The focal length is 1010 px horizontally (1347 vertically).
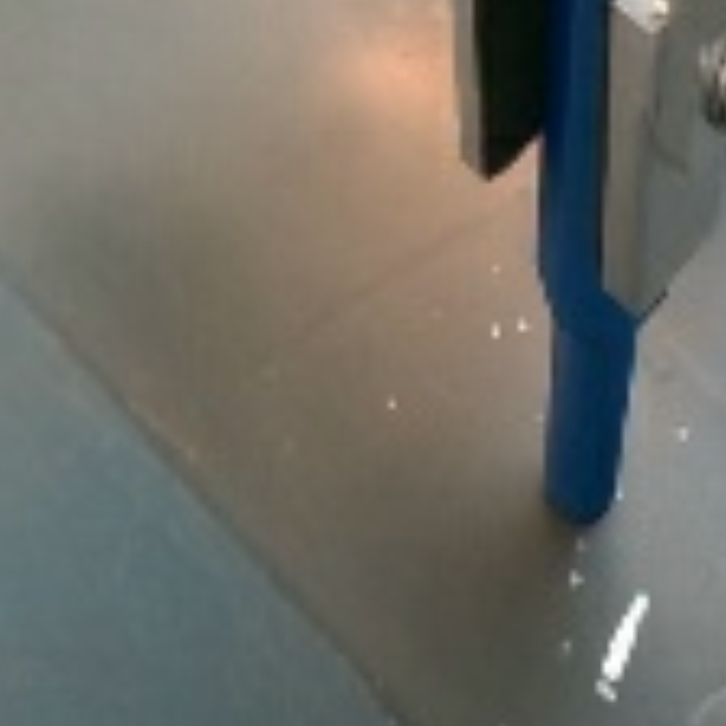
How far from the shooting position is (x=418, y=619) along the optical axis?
0.20m

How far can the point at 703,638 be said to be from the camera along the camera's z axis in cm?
18.7

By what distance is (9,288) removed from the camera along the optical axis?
0.24 m

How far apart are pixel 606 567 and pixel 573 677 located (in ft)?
0.06

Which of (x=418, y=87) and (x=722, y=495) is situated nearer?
(x=722, y=495)

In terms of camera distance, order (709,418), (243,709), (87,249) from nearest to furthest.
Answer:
(243,709), (709,418), (87,249)

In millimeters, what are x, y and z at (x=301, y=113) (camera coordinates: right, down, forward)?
(-14, -45, 252)

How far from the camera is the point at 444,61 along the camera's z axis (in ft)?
0.83

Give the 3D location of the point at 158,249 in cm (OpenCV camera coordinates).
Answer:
(-4.5, -1.9, 24.0)

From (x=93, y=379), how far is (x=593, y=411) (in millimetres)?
108

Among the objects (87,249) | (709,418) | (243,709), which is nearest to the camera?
(243,709)

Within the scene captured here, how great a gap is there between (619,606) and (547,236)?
0.06 metres

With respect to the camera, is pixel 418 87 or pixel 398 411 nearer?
pixel 398 411

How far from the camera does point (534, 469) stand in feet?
0.68

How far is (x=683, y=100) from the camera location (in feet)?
0.39

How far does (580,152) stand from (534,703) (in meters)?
0.08

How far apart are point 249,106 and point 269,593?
101mm

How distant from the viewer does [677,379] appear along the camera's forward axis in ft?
0.69

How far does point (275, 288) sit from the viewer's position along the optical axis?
0.23m

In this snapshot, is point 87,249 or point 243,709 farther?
point 87,249

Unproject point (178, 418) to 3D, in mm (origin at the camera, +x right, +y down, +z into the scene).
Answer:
(-38, 9, 221)

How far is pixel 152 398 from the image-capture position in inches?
8.81

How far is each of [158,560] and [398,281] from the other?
70 millimetres
